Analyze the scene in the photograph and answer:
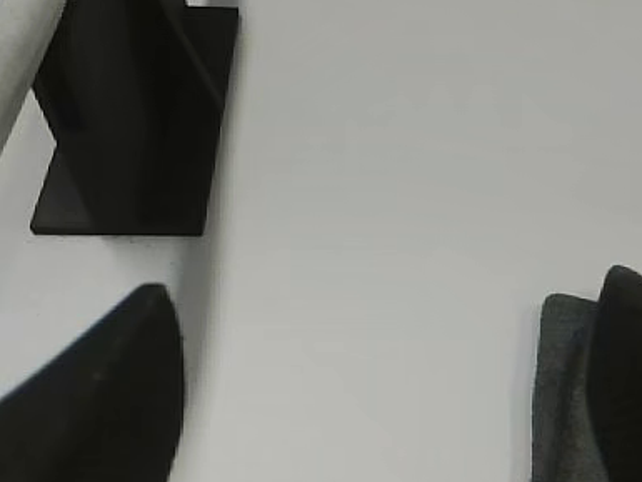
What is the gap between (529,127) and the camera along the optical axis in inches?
16.65

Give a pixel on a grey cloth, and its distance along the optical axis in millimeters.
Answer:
[581, 476], 307 millimeters

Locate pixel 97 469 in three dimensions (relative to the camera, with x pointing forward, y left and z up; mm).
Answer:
(90, 23, -23)

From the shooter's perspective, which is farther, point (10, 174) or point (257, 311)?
point (10, 174)

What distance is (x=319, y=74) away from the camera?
44.9 centimetres

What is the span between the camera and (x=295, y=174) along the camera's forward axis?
411mm

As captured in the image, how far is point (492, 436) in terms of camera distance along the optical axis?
13.16 inches

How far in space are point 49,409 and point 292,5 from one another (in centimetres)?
42.4

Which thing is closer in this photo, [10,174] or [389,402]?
[389,402]

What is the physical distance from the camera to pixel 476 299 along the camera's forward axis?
368 mm

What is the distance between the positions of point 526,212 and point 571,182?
0.031m

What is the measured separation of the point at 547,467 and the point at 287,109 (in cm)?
22.2

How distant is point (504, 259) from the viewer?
37.9 centimetres

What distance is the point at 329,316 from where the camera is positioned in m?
0.366

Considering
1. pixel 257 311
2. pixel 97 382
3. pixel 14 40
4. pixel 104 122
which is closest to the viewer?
pixel 97 382

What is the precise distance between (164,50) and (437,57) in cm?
15.2

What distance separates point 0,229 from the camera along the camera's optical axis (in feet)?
1.310

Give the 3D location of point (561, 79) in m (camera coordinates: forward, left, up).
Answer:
(0.441, -0.134, 0.090)
